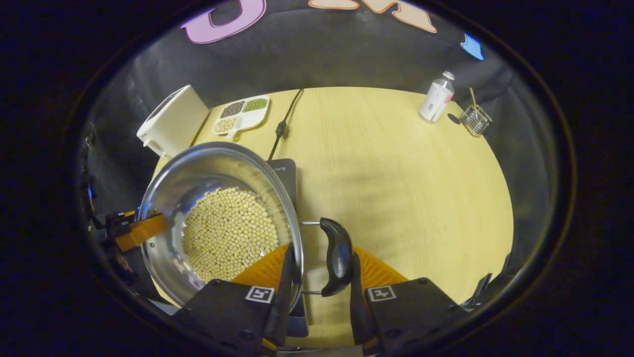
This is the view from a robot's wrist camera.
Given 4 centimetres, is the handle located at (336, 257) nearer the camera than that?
no
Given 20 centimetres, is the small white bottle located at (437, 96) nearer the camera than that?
no
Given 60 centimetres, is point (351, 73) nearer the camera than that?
yes
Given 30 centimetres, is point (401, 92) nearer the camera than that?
no
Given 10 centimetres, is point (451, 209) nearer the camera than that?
no
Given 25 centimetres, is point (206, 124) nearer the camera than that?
no
